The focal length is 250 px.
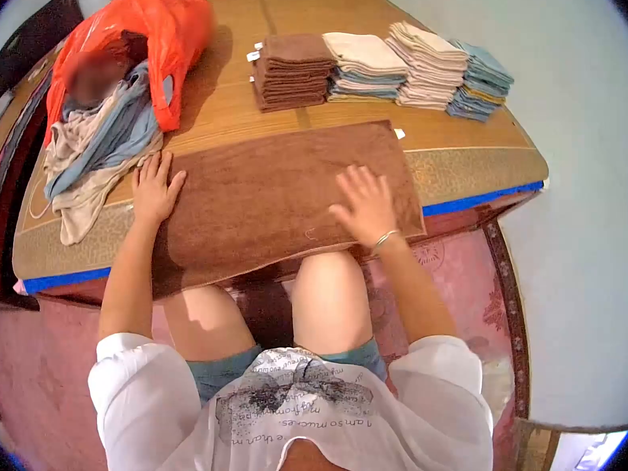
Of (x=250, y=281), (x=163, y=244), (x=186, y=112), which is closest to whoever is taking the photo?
(x=163, y=244)

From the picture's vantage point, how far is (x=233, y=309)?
44.5 cm

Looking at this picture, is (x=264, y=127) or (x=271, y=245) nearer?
(x=271, y=245)

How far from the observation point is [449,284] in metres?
0.906

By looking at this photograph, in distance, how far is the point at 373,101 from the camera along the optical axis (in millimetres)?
518

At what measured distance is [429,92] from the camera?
1.658ft

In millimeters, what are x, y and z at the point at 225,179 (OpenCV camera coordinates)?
(-161, -101, 419)

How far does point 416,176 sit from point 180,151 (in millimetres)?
493

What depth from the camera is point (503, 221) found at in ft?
2.740

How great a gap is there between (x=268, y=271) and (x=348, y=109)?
22.46 inches

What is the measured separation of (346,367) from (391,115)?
1.800 ft

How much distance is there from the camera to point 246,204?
417 millimetres

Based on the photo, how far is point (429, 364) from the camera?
278 millimetres

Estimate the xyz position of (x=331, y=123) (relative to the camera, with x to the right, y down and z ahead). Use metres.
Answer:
(0.038, -0.240, 0.490)

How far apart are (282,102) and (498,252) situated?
108.9 centimetres

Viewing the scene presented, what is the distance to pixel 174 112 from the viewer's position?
40.2 cm

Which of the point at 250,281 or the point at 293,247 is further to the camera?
the point at 250,281

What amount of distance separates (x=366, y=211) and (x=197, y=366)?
0.424 m

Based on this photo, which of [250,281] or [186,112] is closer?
[186,112]

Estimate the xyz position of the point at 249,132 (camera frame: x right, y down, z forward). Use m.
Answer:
(-0.131, -0.208, 0.453)

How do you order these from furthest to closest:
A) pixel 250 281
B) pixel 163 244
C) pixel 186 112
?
pixel 250 281 > pixel 186 112 > pixel 163 244

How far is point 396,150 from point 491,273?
86.6 centimetres

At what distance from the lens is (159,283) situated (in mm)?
383
